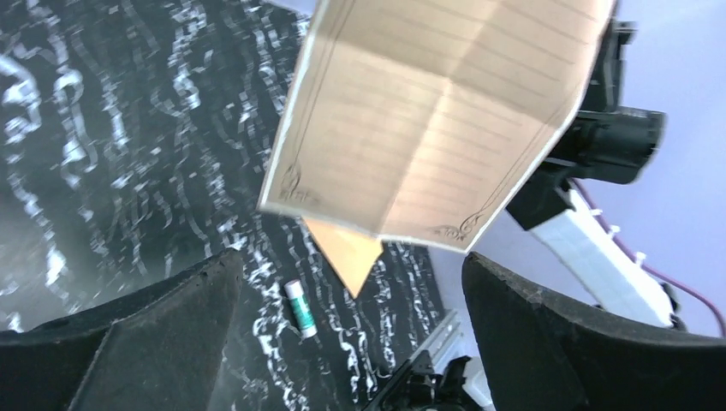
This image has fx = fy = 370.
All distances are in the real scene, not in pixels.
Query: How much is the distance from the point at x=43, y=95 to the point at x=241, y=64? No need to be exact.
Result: About 265 millimetres.
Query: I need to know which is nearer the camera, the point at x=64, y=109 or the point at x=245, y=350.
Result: The point at x=64, y=109.
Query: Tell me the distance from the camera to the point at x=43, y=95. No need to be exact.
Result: About 343 millimetres.
